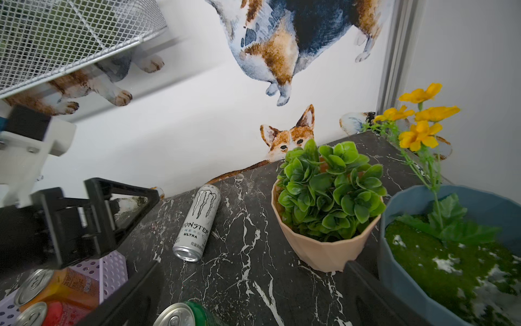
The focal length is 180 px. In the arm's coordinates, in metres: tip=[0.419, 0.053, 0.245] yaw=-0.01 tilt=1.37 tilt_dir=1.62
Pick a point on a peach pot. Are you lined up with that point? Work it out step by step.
Peach pot: pixel (318, 254)
Spot straight below the gripper: below the picture
Offset right in the picture ≈ 0.042 m
Offset up in the picture ≈ 0.070 m
Picture right, in the arm's axes = (cos(yaw), sin(yaw)) = (cos(-0.01), sin(-0.01)) = (1.000, -0.010)
Picture up, in the arm's axes = (-sin(yaw), cos(yaw)) = (0.010, 1.000)
Move = offset right × picture right + offset up × picture up = 0.042 × (1.000, -0.010) + 0.070 × (0.010, 1.000) = (0.043, 0.070) m
Goal = tip + move = (0.419, 0.053) + (0.043, 0.070) = (0.462, 0.123) m
Length of the move = √(0.043² + 0.070²) = 0.082 m
Lined up (within 0.02 m)? 0.082 ≥ 0.02, so no
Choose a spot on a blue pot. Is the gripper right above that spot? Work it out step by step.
Blue pot: pixel (398, 269)
Spot straight below the gripper: below the picture
Offset right in the picture ≈ 0.107 m
Offset up in the picture ≈ 0.033 m
Picture right, in the arm's axes = (cos(yaw), sin(yaw)) = (cos(-0.01), sin(-0.01)) = (1.000, -0.010)
Picture up, in the arm's axes = (-sin(yaw), cos(yaw)) = (0.010, 1.000)
Move = offset right × picture right + offset up × picture up = 0.107 × (1.000, -0.010) + 0.033 × (0.010, 1.000) = (0.107, 0.032) m
Goal = tip + move = (0.419, 0.053) + (0.107, 0.032) = (0.526, 0.085) m
Length of the move = √(0.107² + 0.032²) = 0.112 m
Lined up (within 0.02 m)? 0.112 ≥ 0.02, so no
